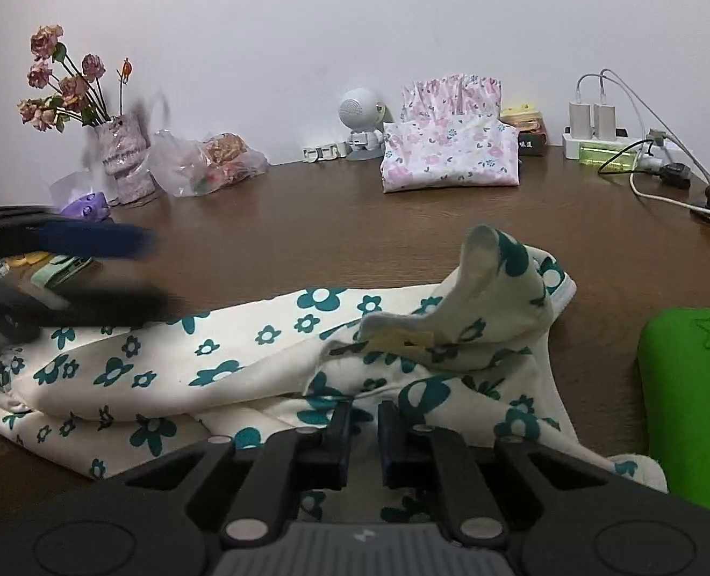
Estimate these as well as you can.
Tell me which of the point at (415, 30) and the point at (613, 312) sits nearer to the lens. point at (613, 312)
Please tell me the depth of the point at (503, 153) as seen from the camera. Answer in millimeters. Leave out the unit. 437
Is the point at (555, 332) farther from the camera than the point at (318, 129), or is it the other way around? point at (318, 129)
